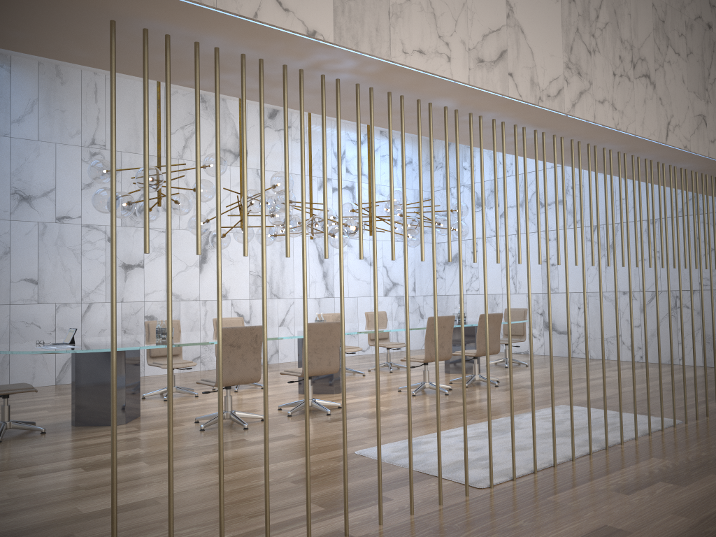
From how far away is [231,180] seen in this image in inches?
455

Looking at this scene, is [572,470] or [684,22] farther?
[684,22]

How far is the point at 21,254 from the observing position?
9287mm

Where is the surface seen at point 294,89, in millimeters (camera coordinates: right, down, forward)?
(-380, -1065, 3680)

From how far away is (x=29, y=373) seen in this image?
365 inches

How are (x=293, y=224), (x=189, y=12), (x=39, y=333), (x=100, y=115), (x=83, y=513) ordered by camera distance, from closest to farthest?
(x=189, y=12) → (x=83, y=513) → (x=293, y=224) → (x=39, y=333) → (x=100, y=115)

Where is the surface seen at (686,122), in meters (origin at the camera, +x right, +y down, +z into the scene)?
(2.94, -1.31, 5.53)

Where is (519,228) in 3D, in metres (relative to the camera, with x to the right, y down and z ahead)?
(1.13, -0.28, 4.34)

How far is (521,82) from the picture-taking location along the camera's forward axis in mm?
3988

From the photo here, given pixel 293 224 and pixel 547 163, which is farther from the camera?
pixel 547 163

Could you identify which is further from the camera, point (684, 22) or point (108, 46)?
point (684, 22)

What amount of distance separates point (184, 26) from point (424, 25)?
52.9 inches

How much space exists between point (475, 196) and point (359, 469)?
10208 mm

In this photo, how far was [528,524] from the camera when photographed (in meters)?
3.38

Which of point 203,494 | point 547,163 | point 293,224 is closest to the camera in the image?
point 203,494

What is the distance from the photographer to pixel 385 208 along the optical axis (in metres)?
9.45

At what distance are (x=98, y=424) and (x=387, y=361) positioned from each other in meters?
5.29

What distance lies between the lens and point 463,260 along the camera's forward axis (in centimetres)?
1416

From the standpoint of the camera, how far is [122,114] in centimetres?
1035

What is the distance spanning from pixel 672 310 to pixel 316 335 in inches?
274

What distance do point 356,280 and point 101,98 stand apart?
240 inches

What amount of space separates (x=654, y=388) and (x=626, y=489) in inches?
180

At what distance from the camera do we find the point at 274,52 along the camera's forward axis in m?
3.13
